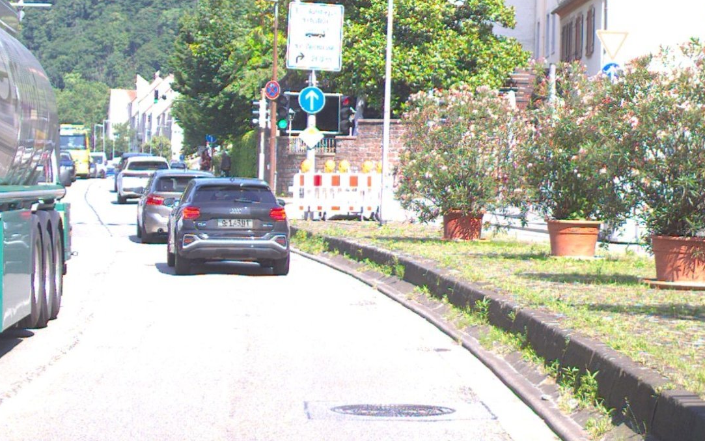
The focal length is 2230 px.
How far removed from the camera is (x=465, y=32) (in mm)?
72615

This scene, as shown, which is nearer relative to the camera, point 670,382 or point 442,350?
point 670,382

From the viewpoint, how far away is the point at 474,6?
237ft

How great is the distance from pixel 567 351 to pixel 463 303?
844 cm

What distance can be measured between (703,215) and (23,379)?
33.6 ft

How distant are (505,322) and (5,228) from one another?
223 inches

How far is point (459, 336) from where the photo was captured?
73.4ft

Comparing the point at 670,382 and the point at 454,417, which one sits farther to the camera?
the point at 454,417

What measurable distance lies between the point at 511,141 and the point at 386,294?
8.42 m

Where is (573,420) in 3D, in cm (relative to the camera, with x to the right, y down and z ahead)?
(144, 129, 1445)

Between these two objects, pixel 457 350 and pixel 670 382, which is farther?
pixel 457 350

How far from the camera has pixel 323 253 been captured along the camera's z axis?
41.4 metres

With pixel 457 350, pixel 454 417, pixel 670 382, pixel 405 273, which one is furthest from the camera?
pixel 405 273

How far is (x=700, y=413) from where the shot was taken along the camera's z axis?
11445 mm

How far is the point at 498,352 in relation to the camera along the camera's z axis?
1994 centimetres

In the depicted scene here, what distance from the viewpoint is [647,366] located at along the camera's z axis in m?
14.4

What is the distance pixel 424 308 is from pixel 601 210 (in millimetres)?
5287

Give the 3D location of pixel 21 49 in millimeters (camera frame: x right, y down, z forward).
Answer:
(-2980, -1532, 20167)

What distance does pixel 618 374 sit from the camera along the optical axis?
1473 cm

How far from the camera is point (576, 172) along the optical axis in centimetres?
3141

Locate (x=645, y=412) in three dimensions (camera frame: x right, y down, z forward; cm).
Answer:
(173, 113, 1316)

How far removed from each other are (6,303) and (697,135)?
1011 cm

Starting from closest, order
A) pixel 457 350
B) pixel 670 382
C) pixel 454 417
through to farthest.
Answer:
1. pixel 670 382
2. pixel 454 417
3. pixel 457 350
